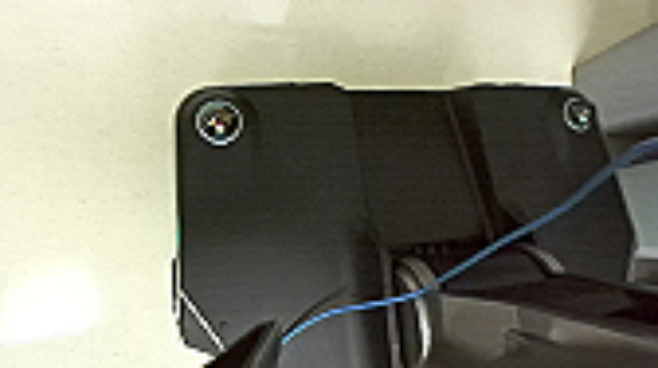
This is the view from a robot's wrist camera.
Operator: Order pixel column 64, row 107 and pixel column 518, row 154 by distance to the camera: which is closest?
Robot: Pixel column 518, row 154.
Operator: Order pixel column 491, row 146 and pixel column 201, row 213 by distance to the camera: which is closest?
Robot: Pixel column 201, row 213.
Operator: Order pixel column 636, row 315 and pixel column 538, row 135 by distance to the camera: which is closest?
Robot: Pixel column 636, row 315.
Operator: Give me the range from the camera to pixel column 612, row 217. I need it in cm. Round it.
Robot: Approximately 54 centimetres.
